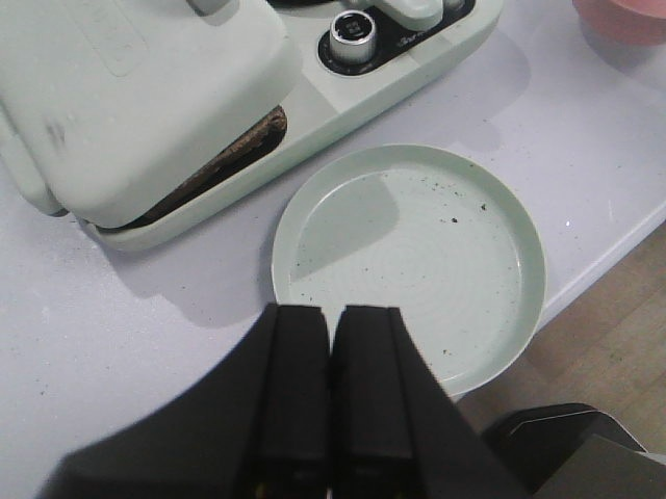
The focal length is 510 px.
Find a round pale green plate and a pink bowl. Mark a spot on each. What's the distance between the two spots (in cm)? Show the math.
Round pale green plate: at (408, 228), depth ≈ 37.6 cm
Pink bowl: at (630, 21), depth ≈ 38.8 cm
Gap across the image ≈ 22.8 cm
Depth gap = 38.8 - 37.6 = 1.2 cm
Distance = √(gap across the image² + depth gap²) = √(22.8² + 1.2²) = 22.8 cm
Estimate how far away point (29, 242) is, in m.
0.387
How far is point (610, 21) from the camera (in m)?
0.398
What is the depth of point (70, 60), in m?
0.307
